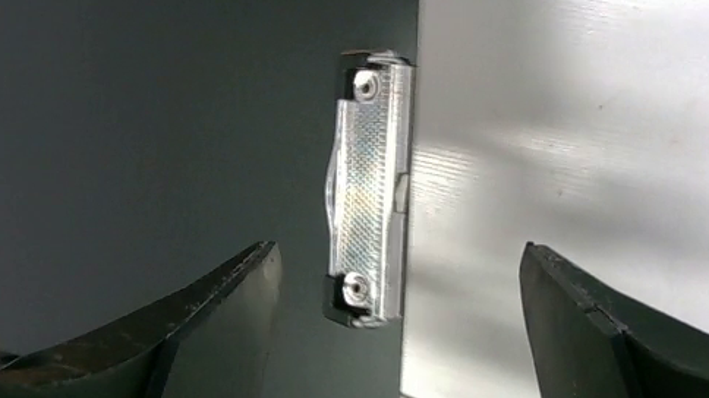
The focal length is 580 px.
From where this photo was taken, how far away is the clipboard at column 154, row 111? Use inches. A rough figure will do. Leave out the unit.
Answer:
10
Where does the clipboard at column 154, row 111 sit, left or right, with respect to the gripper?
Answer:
left
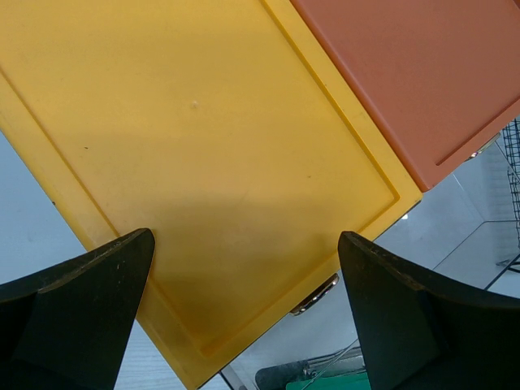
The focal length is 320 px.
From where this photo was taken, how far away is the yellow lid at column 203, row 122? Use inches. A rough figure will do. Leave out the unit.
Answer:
6
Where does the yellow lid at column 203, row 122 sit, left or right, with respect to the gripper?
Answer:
left
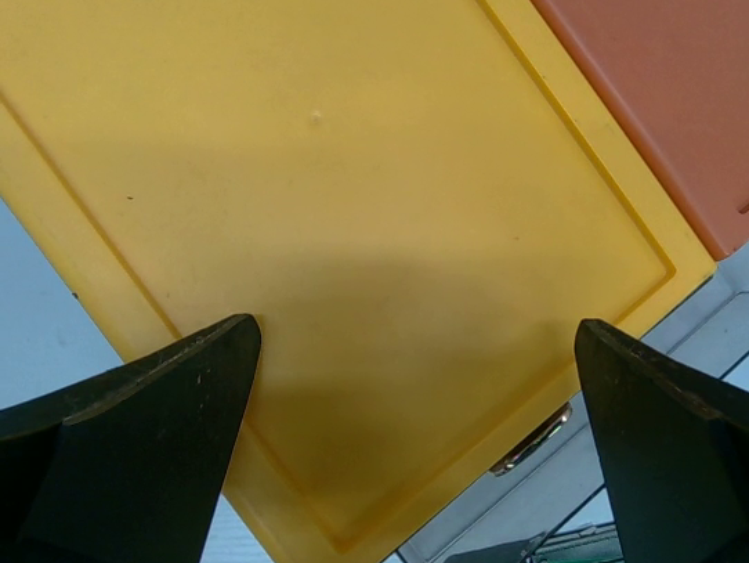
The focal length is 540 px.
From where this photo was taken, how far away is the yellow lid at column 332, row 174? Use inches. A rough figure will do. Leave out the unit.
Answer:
6
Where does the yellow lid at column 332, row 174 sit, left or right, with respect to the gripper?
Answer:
left
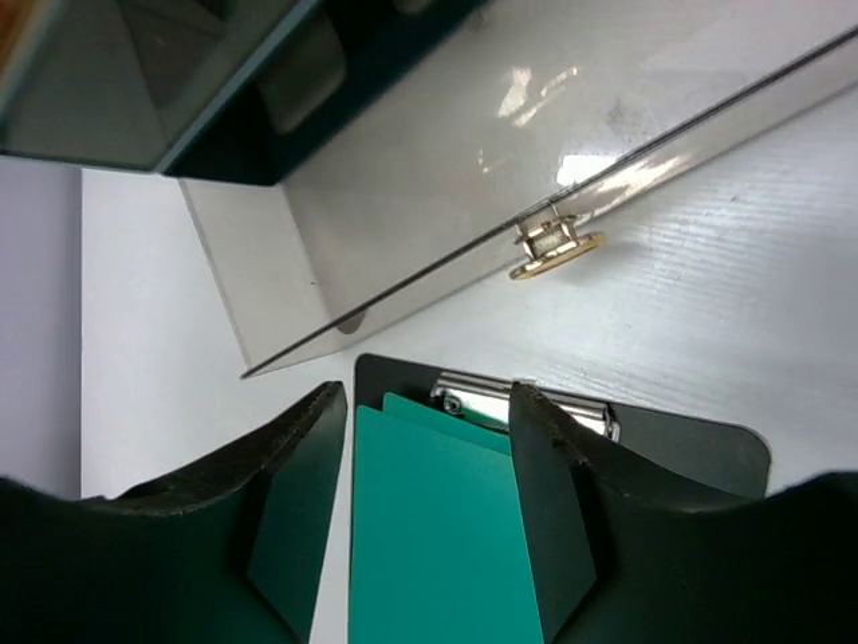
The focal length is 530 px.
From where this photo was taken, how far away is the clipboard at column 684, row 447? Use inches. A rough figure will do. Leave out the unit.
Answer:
9
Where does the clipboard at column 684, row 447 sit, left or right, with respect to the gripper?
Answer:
right
